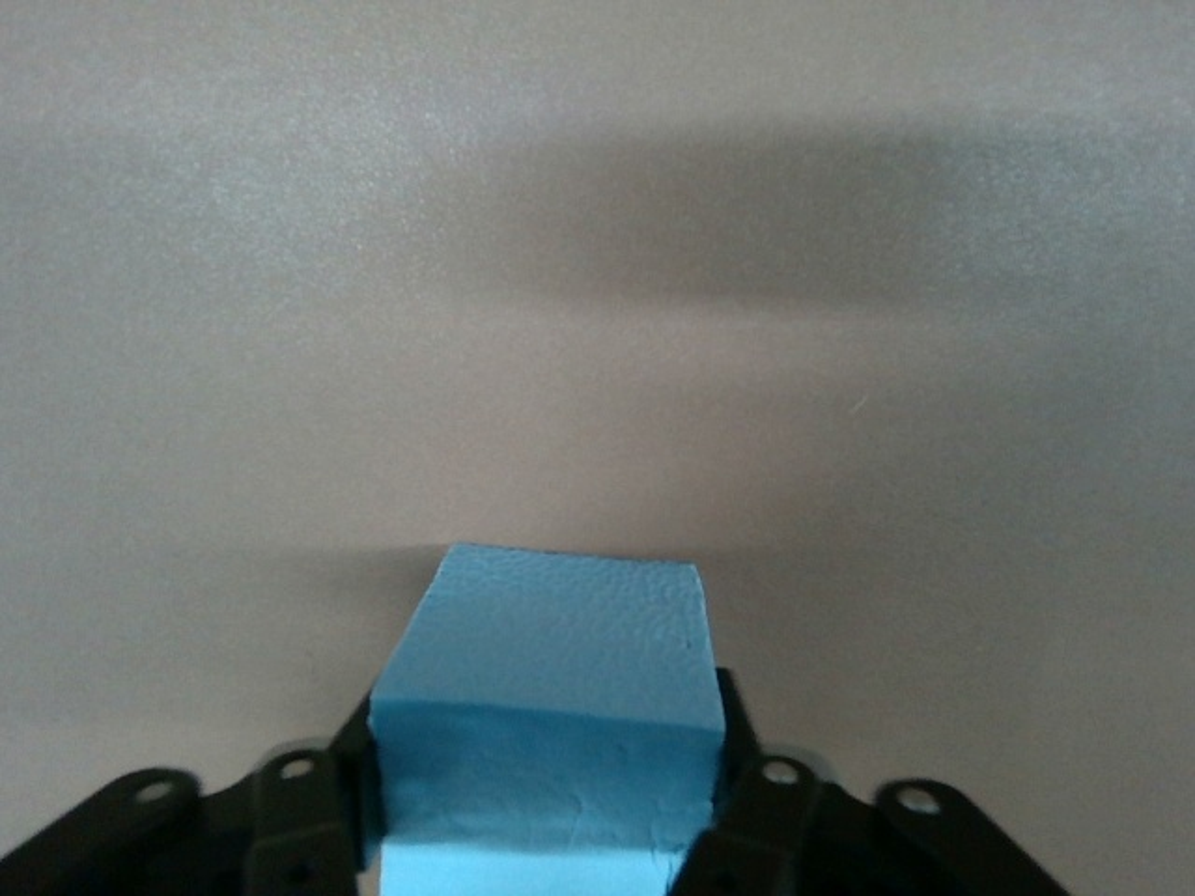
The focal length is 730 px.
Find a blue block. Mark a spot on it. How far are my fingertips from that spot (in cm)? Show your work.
Where the fingertips would meet: at (557, 729), depth ≈ 16.4 cm
Blue block: at (546, 714), depth ≈ 12.0 cm
Ahead = object depth − fingertip depth = 12.0 − 16.4 = -4.4 cm
Right of the fingertips ≈ 0.1 cm
Down from the fingertips ≈ -1.9 cm
Straight-line distance = √(ahead² + right² + down²) = √((-4.4)² + 0.1² + (-1.9)²) = 4.8 cm
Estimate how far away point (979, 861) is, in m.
0.093
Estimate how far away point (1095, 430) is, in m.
0.151
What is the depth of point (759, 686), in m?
0.173
